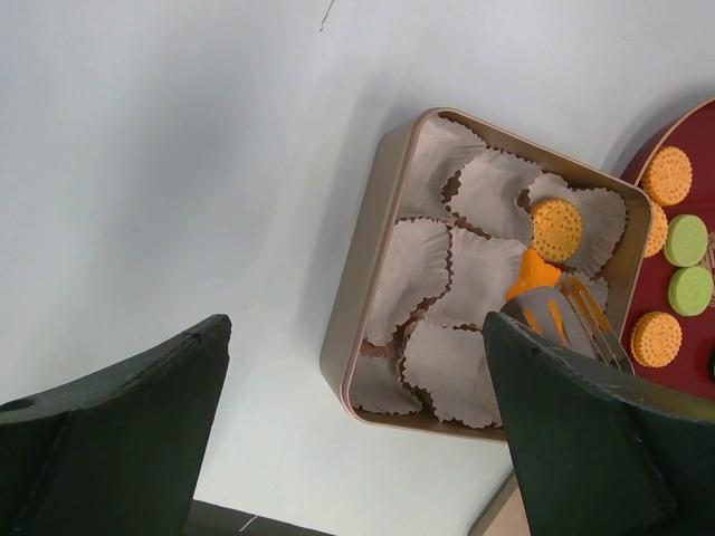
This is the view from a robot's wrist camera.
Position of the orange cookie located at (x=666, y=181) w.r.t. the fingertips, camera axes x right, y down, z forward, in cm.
(24.6, -9.0, 19.7)
